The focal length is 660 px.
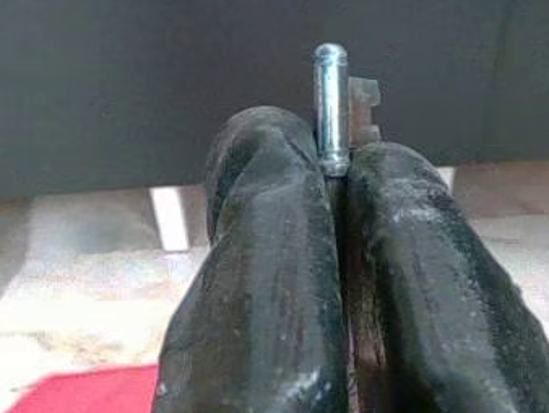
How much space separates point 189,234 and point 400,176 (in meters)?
0.979

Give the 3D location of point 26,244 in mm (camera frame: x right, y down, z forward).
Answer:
(-412, 61, 1101)

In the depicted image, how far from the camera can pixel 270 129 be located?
8.5 cm

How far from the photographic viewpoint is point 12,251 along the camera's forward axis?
1093 mm

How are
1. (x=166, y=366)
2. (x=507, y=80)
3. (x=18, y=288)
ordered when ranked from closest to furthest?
(x=166, y=366), (x=507, y=80), (x=18, y=288)

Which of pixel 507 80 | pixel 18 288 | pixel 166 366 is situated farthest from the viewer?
pixel 18 288

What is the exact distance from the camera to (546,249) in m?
1.037

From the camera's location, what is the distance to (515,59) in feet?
2.452

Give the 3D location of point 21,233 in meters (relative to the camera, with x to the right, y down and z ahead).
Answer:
(-0.428, 0.043, 1.121)

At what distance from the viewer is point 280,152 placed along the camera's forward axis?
79 mm

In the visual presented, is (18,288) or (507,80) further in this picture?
(18,288)

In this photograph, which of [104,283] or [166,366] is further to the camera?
[104,283]

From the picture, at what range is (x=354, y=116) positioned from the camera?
0.103m

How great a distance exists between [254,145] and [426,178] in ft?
0.071

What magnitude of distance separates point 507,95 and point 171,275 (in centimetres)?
57.0

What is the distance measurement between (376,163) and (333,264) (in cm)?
2.4

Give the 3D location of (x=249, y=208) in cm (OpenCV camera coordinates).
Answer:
(-0.3, 0.0, 6.8)

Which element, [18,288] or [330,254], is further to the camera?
[18,288]

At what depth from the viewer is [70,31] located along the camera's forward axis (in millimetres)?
681

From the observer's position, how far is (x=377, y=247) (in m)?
0.068

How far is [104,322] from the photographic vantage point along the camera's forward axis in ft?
3.207

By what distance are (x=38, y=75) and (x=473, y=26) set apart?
0.485 m
